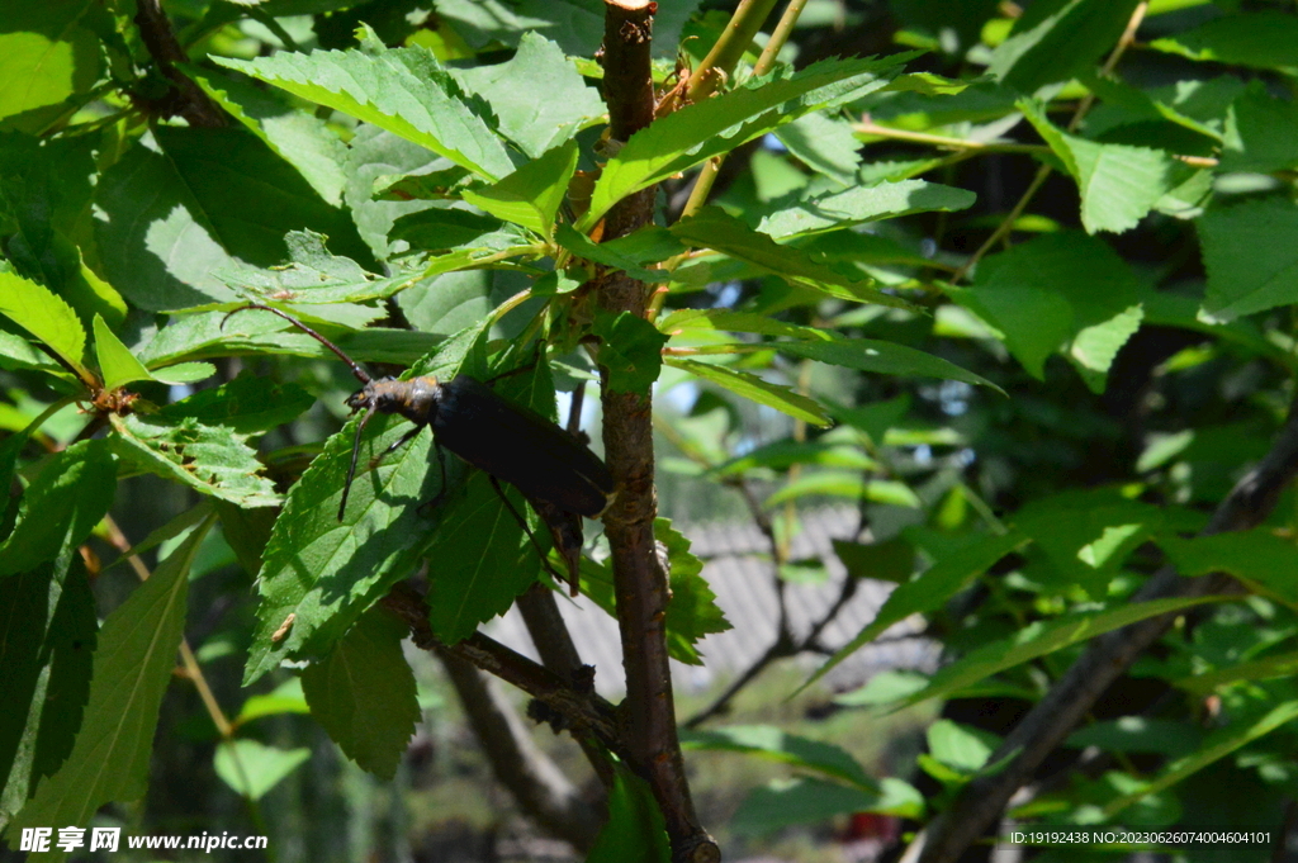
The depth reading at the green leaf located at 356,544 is 17.9 cm.
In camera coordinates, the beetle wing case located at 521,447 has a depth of 18.2 cm.
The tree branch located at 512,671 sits 20.8 cm from the camera.
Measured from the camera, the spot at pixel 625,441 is 18.3 cm away.
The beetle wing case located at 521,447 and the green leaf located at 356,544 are 2.3 cm apart.
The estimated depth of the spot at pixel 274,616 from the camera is 17.5 cm.
